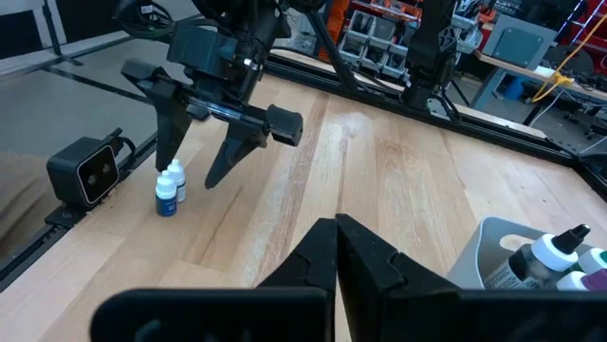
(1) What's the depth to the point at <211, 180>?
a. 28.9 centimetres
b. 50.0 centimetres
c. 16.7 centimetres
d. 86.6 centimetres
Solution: a.
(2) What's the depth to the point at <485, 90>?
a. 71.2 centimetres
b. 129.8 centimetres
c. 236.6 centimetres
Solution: c.
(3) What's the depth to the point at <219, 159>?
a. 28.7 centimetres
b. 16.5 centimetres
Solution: a.
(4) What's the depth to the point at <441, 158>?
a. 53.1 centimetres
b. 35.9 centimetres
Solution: a.
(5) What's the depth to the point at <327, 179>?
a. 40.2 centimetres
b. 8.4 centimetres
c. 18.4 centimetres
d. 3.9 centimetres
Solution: a.
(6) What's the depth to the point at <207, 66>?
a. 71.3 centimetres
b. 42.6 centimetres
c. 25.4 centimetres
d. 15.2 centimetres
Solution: c.
